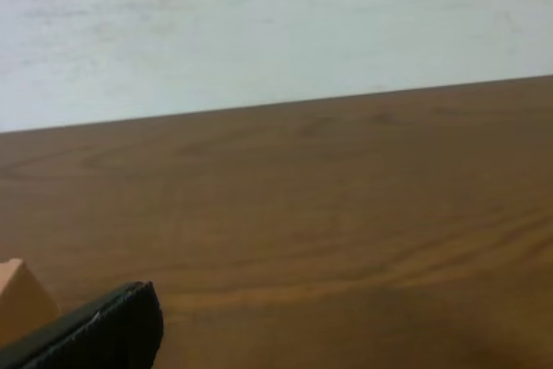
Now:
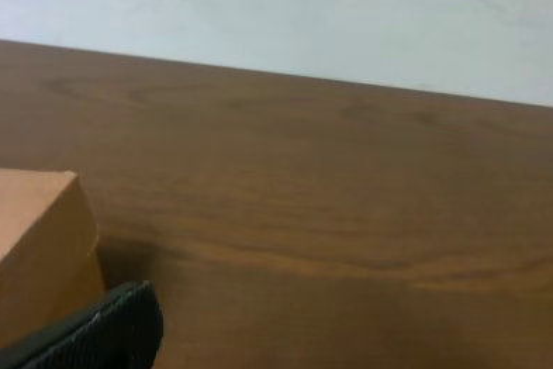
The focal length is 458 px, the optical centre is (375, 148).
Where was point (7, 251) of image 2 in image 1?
out of view
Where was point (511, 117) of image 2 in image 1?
[465, 99]
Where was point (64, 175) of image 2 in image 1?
[9, 264]
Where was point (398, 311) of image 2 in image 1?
[383, 315]
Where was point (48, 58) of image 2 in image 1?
out of view
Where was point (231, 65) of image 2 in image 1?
[182, 111]
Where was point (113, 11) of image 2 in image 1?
[50, 86]
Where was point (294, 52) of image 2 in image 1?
[241, 85]
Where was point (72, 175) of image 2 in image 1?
[18, 262]
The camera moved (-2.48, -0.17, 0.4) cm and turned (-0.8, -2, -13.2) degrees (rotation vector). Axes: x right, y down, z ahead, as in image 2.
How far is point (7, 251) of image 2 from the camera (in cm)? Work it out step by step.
Match in image 1: out of view, so can't triangulate
Depth: about 17.8 cm
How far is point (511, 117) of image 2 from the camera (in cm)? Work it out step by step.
Match in image 1: (465, 99)
Lens distortion: small
Corrected for the turn = (465, 99) rotated by (0.8, 2, 13.2) degrees = (491, 116)
Disparity in x = 491 - 511 = -20 px
Pixels from centre = 491 - 375 = 116 px
Depth = (focal length * move right - pixels from centre * move ahead) / disparity = (458 * (-2.48) - 116 * 0.4) / (-20) = (-1135.84 - 46.4) / (-20) = -1182.24 / (-20) = 59.1 cm
